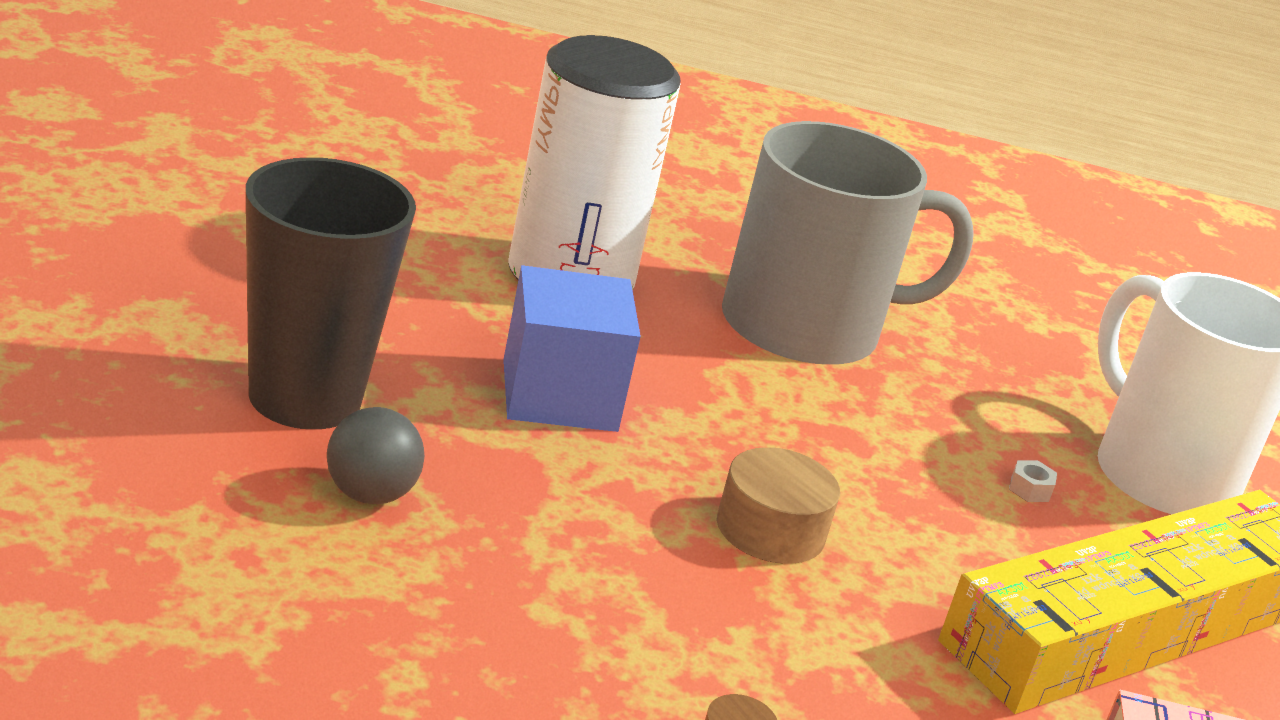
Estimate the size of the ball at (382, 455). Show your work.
Actual size ≈ 3.9 cm
Opposite edges: (326, 455), (424, 455)
Size in pixels = 424 - 326 = 98 px
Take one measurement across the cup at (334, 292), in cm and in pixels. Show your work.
Actual size ≈ 6.0 cm
Opposite edges: (247, 294), (392, 292)
Size in pixels = sqrt((392 - 247)^2 + (294 - 292)^2) = 145 px
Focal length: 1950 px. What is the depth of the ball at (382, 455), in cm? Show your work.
Distance from the camera = focal length * actual size / size in pixels = 1950 * 3.9 / 98 = 77.6 cm
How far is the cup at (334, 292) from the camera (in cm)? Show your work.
Distance from the camera = focal length * actual size / size in pixels = 1950 * 6.0 / 145 = 80.7 cm
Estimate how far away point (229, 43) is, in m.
1.16
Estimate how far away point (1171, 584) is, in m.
0.80
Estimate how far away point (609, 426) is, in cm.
88.4
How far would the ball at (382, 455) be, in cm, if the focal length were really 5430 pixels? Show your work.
Distance from the camera = focal length * actual size / size in pixels = 5430 * 3.9 / 98 = 216.1 cm
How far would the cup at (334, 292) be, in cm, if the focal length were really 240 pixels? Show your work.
Distance from the camera = focal length * actual size / size in pixels = 240 * 6.0 / 145 = 9.9 cm
